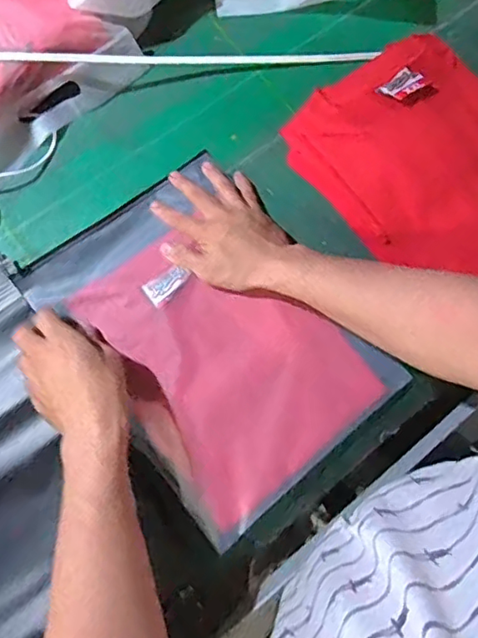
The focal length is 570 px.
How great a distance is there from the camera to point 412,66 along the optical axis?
1.988 ft

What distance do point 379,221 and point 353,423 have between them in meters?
0.207

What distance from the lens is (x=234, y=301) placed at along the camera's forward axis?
588 mm

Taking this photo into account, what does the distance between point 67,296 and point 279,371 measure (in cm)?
23.4

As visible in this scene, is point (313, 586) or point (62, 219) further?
point (62, 219)

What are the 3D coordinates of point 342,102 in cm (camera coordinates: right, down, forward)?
(11.2, -23.5, 58.5)

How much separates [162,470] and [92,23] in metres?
0.481

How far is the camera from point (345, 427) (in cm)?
57.1

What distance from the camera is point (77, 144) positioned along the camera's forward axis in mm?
651

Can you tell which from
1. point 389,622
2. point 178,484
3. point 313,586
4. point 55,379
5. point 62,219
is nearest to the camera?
point 389,622

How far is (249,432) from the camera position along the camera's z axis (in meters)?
0.578

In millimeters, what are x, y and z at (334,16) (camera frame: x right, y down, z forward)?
(121, -382, 671)

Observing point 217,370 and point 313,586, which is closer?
point 313,586

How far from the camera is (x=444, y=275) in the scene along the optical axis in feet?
1.531

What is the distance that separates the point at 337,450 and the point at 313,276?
18.7cm

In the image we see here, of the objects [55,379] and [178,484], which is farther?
[178,484]

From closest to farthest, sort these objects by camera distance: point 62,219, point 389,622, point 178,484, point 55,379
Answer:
point 389,622, point 55,379, point 178,484, point 62,219

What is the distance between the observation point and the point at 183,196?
623 mm

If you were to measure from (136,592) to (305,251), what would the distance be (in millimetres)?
319

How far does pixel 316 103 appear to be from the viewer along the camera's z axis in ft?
1.931

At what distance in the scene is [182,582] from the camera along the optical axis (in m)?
0.540

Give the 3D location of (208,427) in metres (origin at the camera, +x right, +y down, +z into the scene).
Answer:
(-0.029, 0.105, 0.578)

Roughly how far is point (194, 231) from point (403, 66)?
0.302 metres
